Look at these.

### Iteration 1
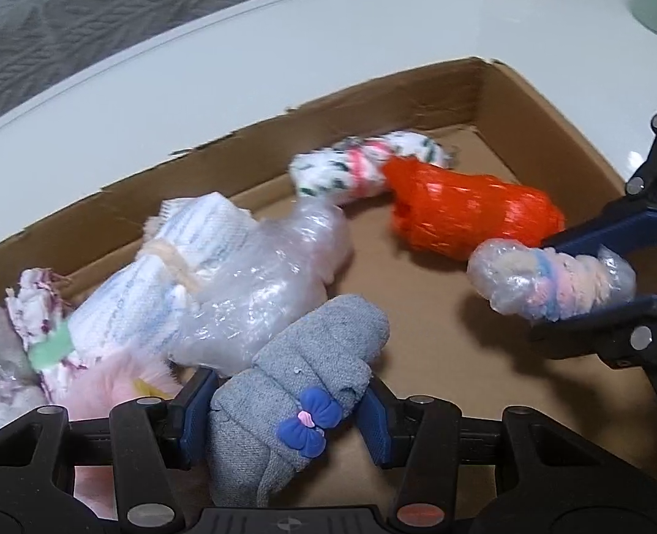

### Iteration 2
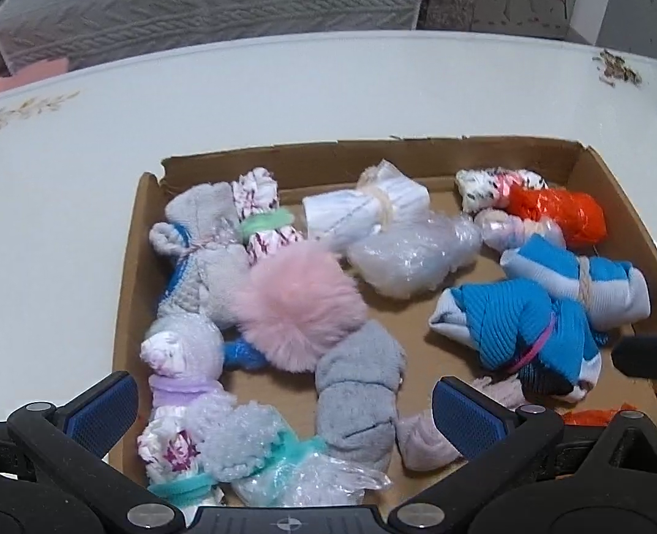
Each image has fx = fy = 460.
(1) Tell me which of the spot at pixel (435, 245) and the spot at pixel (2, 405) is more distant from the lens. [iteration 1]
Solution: spot at pixel (435, 245)
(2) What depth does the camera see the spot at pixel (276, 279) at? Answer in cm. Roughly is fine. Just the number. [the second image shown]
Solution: 22
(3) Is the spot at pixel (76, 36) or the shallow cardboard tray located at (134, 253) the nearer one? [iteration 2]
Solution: shallow cardboard tray located at (134, 253)
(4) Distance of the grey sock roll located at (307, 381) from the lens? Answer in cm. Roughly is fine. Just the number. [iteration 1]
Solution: 13
